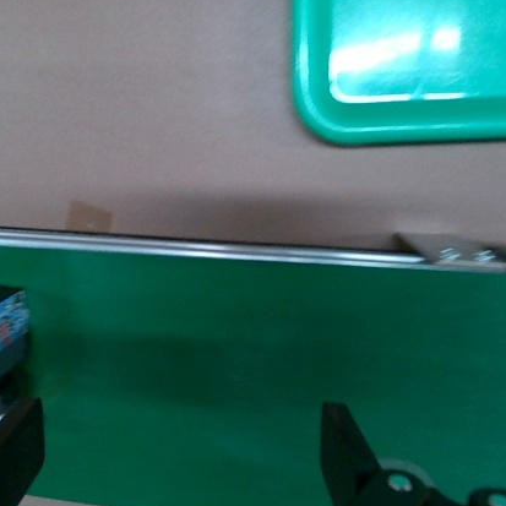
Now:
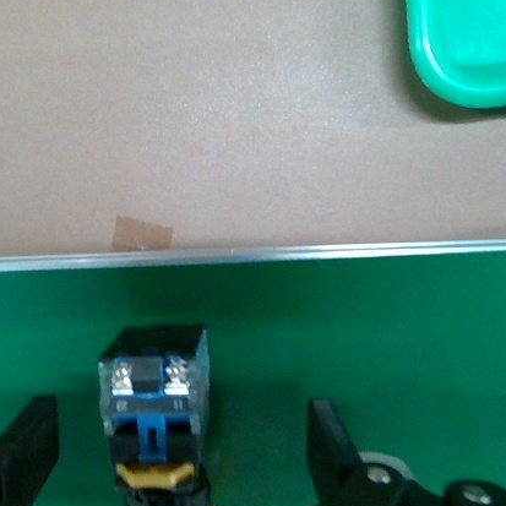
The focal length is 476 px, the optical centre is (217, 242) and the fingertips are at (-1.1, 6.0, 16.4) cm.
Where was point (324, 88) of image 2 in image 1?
[234, 111]
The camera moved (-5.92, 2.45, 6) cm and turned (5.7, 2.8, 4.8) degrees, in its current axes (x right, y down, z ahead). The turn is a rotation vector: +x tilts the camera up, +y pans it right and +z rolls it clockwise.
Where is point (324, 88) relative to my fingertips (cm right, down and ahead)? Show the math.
Same point in image 1: (234, 111)
Lens distortion: small
With the camera's turn undone = (234, 111) rotated by (-5.7, -2.8, -4.8) degrees = (202, 161)
Disparity in x = 202 - 324 = -122 px
Pixels from centre = 202 - 217 = -15 px
Depth = (focal length × move right - pixels from centre × move ahead) / disparity = (476 × (-5.92) - (-15) × 6) / (-122) = (-2817.92 - (-90)) / (-122) = -2727.92 / (-122) = 22.4 cm
Right of the camera = (x - centre x) × depth / focal length = (324 - 217) × 22.4 / 476 = 5.0 cm
Down from the camera = (y - centre y) × depth / focal length = (88 - 242) × 22.4 / 476 = -7.2 cm
Offset = (right, down, depth) - fingertips = (5.0, -7.2, 22.4) - (-1.1, 6.0, 16.4) = (6.1, -13.2, 6.0) cm
If I closed now, would that point be between the fingertips? no
